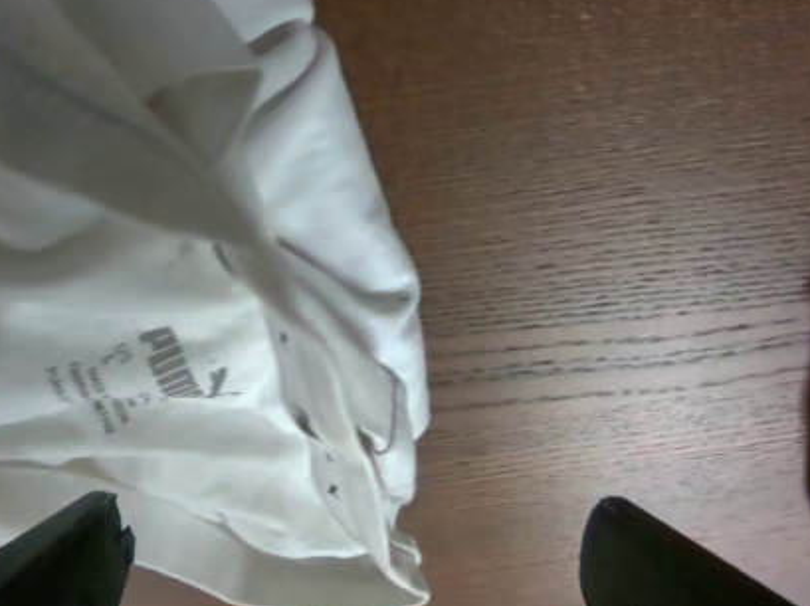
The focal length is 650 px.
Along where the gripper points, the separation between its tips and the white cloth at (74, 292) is 7.4 cm.
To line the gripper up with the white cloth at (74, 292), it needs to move 7.0 cm left.
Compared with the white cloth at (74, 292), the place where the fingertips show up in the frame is lower.
